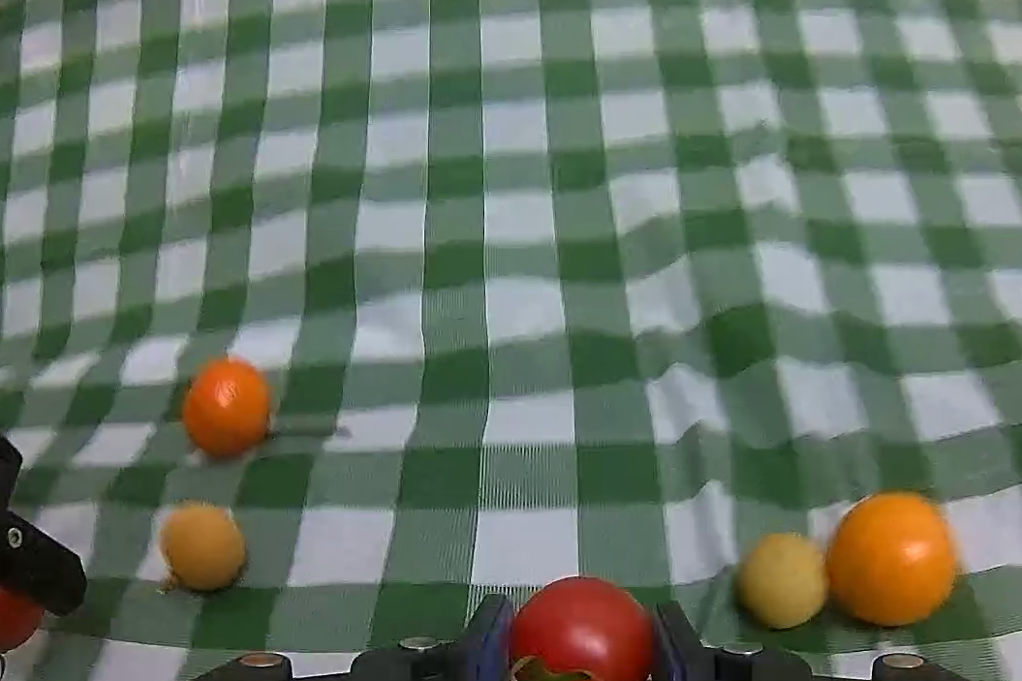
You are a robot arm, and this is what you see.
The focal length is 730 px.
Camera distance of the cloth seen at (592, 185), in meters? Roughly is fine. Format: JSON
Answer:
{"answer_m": 0.33}
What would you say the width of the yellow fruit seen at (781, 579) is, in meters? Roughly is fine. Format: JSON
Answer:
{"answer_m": 0.03}
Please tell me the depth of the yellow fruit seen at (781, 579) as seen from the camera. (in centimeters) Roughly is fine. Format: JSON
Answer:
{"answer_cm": 20}
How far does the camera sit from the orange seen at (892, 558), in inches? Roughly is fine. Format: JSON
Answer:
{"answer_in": 7}
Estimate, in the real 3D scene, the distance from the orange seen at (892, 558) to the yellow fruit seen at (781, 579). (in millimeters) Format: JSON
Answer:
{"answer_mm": 32}
